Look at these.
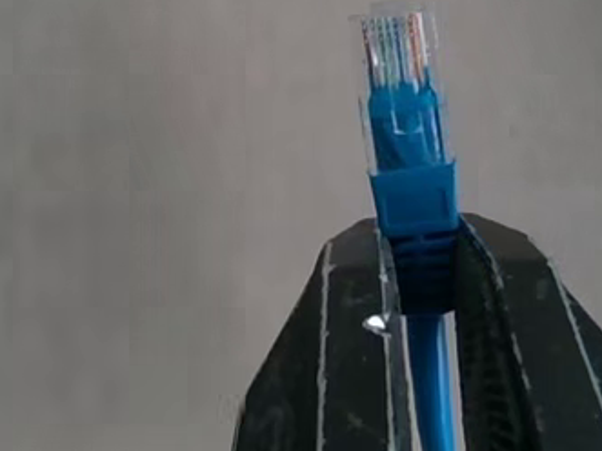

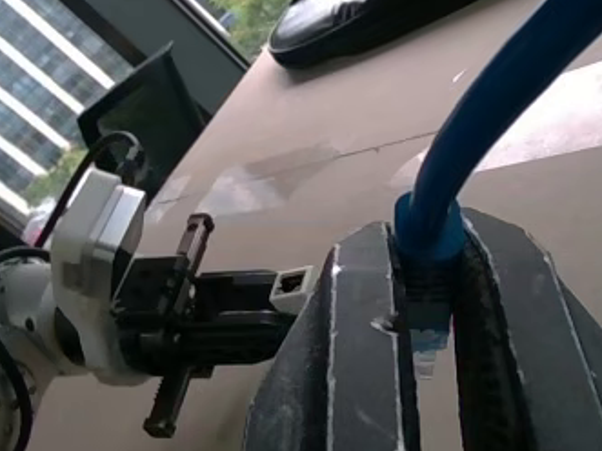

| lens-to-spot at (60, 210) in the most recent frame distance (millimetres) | 362 |
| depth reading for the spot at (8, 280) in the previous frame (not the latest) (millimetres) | 136 |
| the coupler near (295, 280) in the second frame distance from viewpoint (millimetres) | 333 |
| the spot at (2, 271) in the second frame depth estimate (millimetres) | 376 |
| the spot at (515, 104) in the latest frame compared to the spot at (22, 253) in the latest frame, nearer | spot at (515, 104) in the latest frame |
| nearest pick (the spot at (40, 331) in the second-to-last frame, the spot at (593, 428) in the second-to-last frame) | spot at (593, 428) in the second-to-last frame |
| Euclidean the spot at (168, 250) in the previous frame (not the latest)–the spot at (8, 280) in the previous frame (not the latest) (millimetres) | 30 |
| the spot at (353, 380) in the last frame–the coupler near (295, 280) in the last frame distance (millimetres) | 267 |
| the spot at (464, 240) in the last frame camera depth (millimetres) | 86 |
